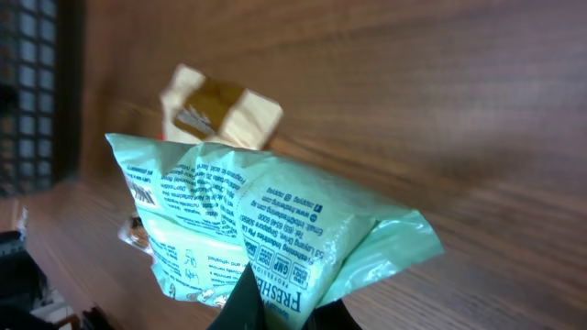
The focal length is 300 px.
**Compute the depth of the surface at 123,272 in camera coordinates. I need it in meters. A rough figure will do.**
In this image, the depth of the surface at 123,272 is roughly 0.44 meters.

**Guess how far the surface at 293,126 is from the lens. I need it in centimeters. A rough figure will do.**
Relative to the camera, the surface at 293,126 sits at a depth of 26 centimeters.

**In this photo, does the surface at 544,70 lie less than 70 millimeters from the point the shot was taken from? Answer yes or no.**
No.

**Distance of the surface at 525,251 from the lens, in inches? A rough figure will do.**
The surface at 525,251 appears at a camera distance of 7 inches.

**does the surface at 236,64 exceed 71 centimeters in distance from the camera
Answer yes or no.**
No.

